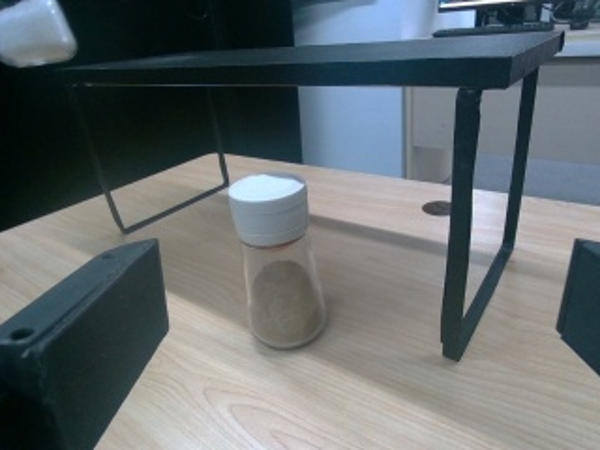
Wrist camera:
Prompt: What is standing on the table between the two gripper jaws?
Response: A clear jar with a white cap

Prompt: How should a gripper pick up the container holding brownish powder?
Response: Grip it gently around its sides and keep it upright, without squeezing too hard.

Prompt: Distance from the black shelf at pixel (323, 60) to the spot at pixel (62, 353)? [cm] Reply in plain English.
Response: Best guess: 28.6 centimetres.

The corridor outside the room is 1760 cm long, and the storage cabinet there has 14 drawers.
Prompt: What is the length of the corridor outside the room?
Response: The corridor outside the room is 1760 cm long.

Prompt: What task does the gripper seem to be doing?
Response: It seems to be reaching for the capped container near the raised black stand.

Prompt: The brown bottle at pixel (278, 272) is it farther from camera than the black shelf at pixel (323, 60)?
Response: yep

